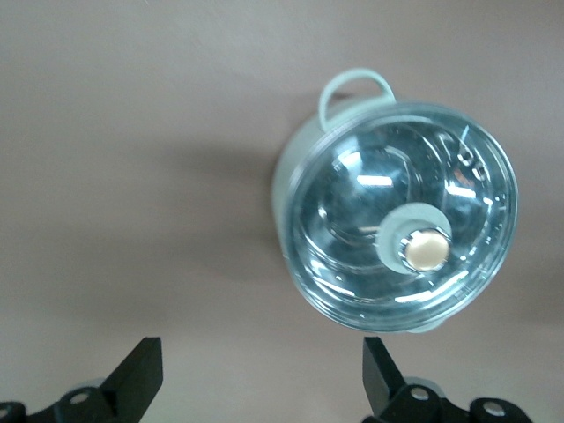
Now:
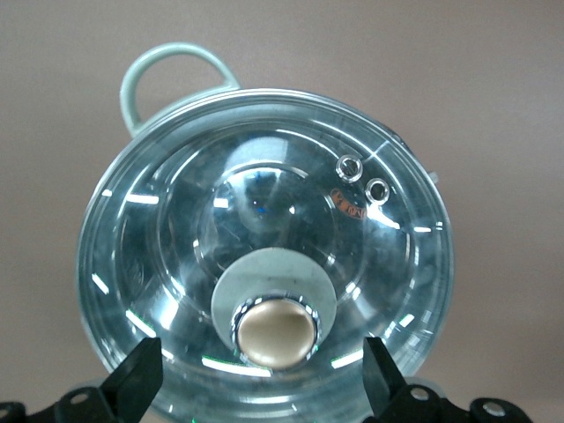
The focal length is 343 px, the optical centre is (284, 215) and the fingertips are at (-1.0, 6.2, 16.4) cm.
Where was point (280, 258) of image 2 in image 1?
[422, 207]
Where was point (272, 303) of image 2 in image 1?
[426, 232]
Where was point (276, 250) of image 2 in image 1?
[419, 203]
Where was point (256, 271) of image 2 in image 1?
[409, 216]
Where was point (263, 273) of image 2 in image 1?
[413, 217]
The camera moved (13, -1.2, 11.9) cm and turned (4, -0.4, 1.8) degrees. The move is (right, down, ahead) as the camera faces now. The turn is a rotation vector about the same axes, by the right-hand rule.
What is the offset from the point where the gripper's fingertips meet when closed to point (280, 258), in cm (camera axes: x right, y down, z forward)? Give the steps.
In image 1: (422, 207)
Lens distortion: small
Corrected for the turn = (422, 207) rotated by (-4, 0.4, -1.8) degrees = (425, 227)
Disparity in x = 425 - 280 = 145 px
Pixels from centre = 425 - 284 = 141 px
Depth = (focal length × move right - pixels from centre × move ahead) / disparity = (343 × 13 - 141 × 11.9) / 145 = (4459 - 1677.9) / 145 = 2781.1 / 145 = 19.2 cm
Right of the camera = (x - centre x) × depth / focal length = (280 - 284) × 19.2 / 343 = -0.2 cm
Down from the camera = (y - centre y) × depth / focal length = (258 - 215) × 19.2 / 343 = 2.4 cm
From the fingertips = (right, down, depth) - fingertips = (-0.2, 2.4, 19.2) - (-1.0, 6.2, 16.4) = (0.8, -3.8, 2.8) cm
Between the fingers? no
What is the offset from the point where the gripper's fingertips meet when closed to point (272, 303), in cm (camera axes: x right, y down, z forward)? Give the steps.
In image 1: (426, 232)
Lens distortion: small
Corrected for the turn = (426, 232) rotated by (-4, 0.4, -1.8) degrees = (430, 252)
Disparity in x = 430 - 272 = 158 px
Pixels from centre = 430 - 284 = 146 px
Depth = (focal length × move right - pixels from centre × move ahead) / disparity = (343 × 13 - 146 × 11.9) / 158 = (4459 - 1737.4) / 158 = 2721.6 / 158 = 17.2 cm
Right of the camera = (x - centre x) × depth / focal length = (272 - 284) × 17.2 / 343 = -0.6 cm
Down from the camera = (y - centre y) × depth / focal length = (303 - 215) × 17.2 / 343 = 4.4 cm
From the fingertips = (right, down, depth) - fingertips = (-0.6, 4.4, 17.2) - (-1.0, 6.2, 16.4) = (0.4, -1.8, 0.8) cm
Between the fingers? maybe
